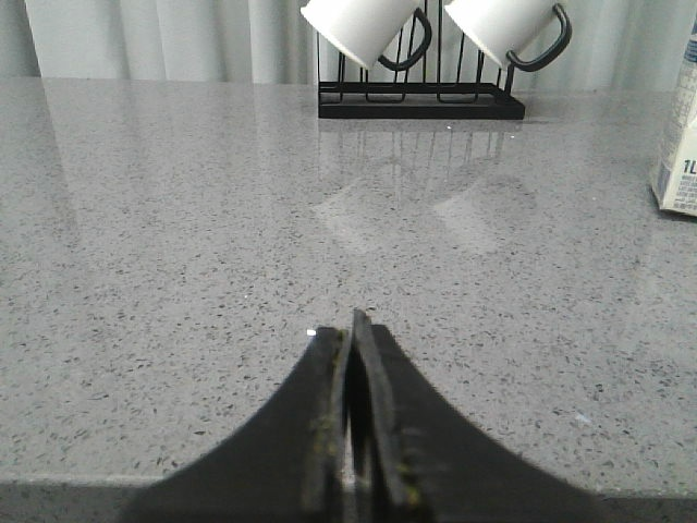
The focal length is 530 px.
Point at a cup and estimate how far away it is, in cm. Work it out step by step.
Pixel: (502, 26)
Edges: (466, 35), (571, 35)
Apparent size = 571 - 466 = 105 px
True size ≈ 9.5 cm
Depth = focal length * true size / apparent size = 530 * 9.5 / 105 = 48.0 cm
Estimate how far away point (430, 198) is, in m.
0.382
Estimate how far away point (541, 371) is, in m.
0.220
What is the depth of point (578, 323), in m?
0.250
